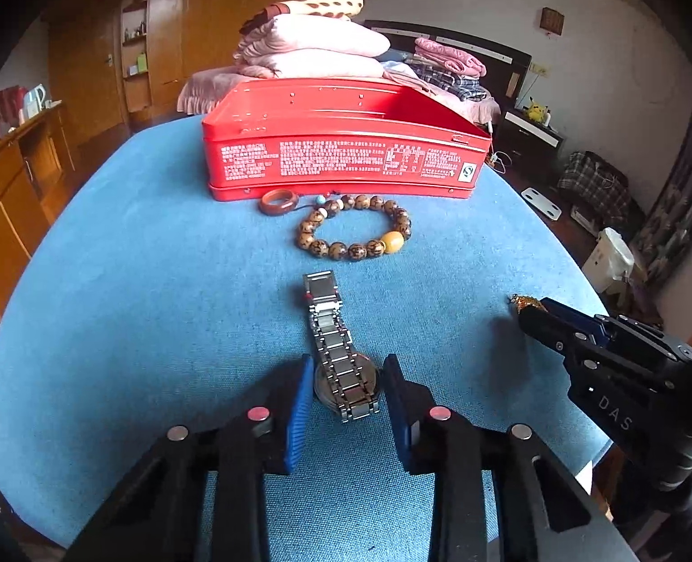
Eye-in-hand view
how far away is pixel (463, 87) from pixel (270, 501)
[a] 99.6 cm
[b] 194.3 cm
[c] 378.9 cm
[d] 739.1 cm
b
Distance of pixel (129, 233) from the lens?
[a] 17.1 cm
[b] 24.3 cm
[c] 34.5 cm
a
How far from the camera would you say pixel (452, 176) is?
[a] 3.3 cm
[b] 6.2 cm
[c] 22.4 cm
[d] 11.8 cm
c
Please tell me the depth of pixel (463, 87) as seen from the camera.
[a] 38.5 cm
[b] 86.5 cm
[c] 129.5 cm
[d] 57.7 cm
c
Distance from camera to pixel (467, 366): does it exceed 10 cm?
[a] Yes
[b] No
a
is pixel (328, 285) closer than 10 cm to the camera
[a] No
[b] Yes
a
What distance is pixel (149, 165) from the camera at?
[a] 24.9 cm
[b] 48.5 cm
a
